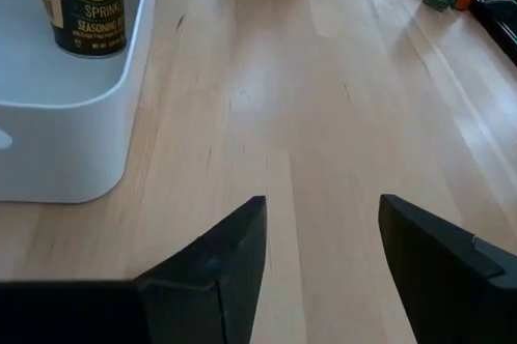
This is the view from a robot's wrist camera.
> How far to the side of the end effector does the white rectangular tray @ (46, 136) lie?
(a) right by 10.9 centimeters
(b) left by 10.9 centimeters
(b) left by 10.9 centimeters
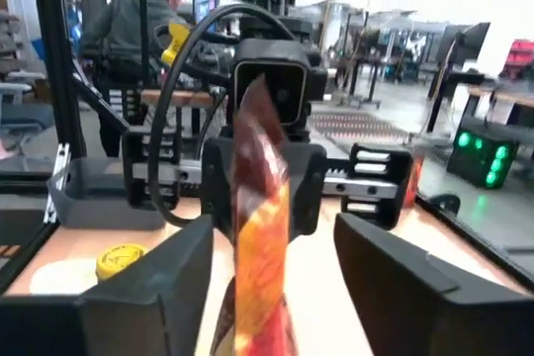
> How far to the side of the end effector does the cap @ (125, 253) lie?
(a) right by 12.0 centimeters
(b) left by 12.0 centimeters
(b) left by 12.0 centimeters
